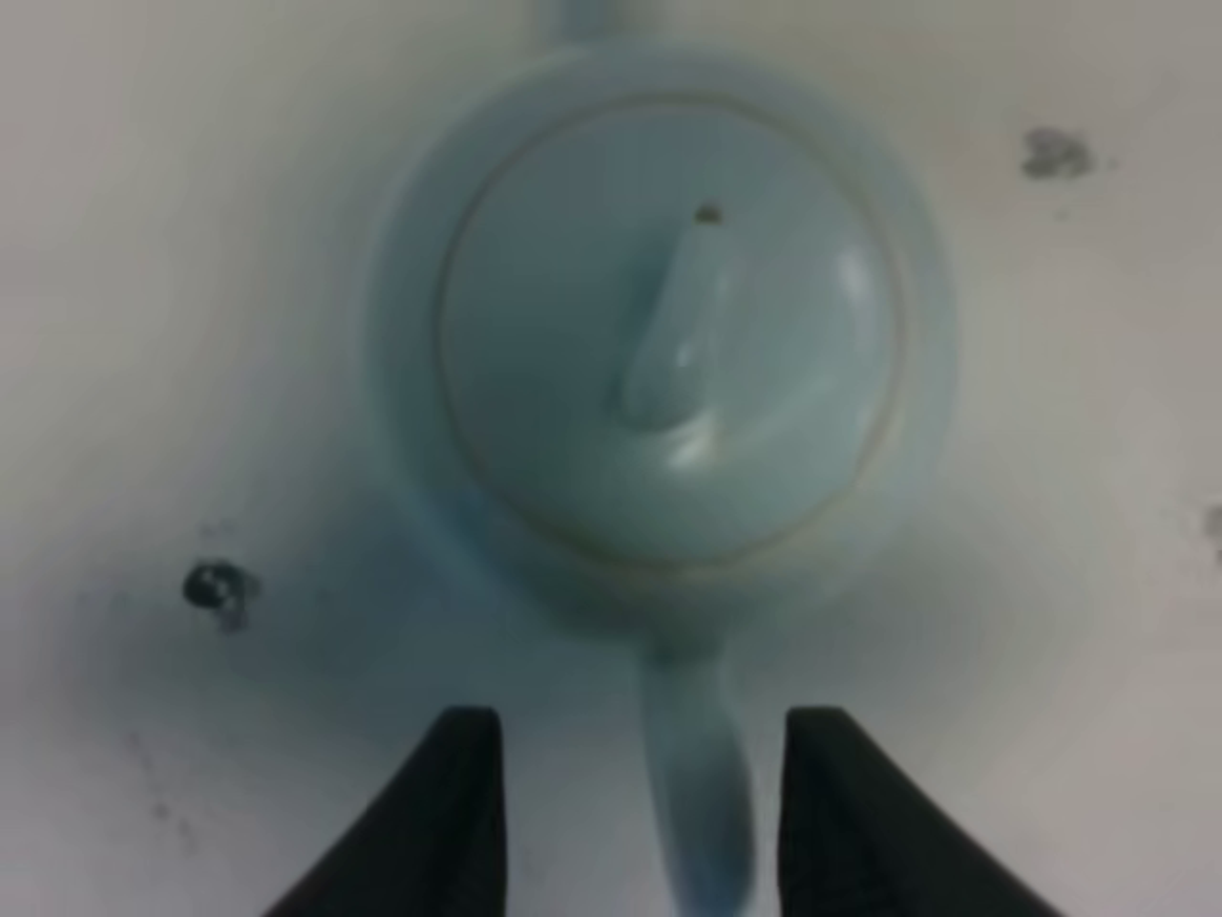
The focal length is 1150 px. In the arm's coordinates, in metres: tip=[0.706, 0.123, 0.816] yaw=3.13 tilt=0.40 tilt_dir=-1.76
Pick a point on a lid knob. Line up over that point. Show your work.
Lid knob: pixel (673, 344)
Where the gripper would land: (610, 643)
Gap right in the image ≈ 0.011 m
Gap up in the image ≈ 0.049 m
Image right, in the arm's axes = (cos(yaw), sin(yaw)) = (cos(3.13), sin(3.13)) = (-1.000, 0.012)
Image up, in the arm's axes = (-sin(yaw), cos(yaw)) = (-0.012, -1.000)
Move = gap right × image right + gap up × image up = 0.011 × (-1.000, 0.012) + 0.049 × (-0.012, -1.000) = (-0.012, -0.049) m
Target = tip + move = (0.706, 0.123) + (-0.012, -0.049) = (0.694, 0.074) m
Length of the move = √((-0.012)² + (-0.049)²) = 0.050 m
Lined up before the move (within 0.02 m)? 0.050 ≥ 0.02, so no
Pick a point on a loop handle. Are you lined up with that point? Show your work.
Loop handle: pixel (701, 791)
Where the gripper would land: (610, 643)
Gap right in the image ≈ 0.015 m
Gap up in the image ≈ -0.025 m
Image right, in the arm's axes = (cos(yaw), sin(yaw)) = (cos(3.13), sin(3.13)) = (-1.000, 0.012)
Image up, in the arm's axes = (-sin(yaw), cos(yaw)) = (-0.012, -1.000)
Move = gap right × image right + gap up × image up = 0.015 × (-1.000, 0.012) + (-0.025) × (-0.012, -1.000) = (-0.015, 0.025) m
Target = tip + move = (0.706, 0.123) + (-0.015, 0.025) = (0.691, 0.148) m
Length of the move = √((-0.015)² + 0.025²) = 0.029 m
Lined up (within 0.02 m)? 0.029 ≥ 0.02, so no
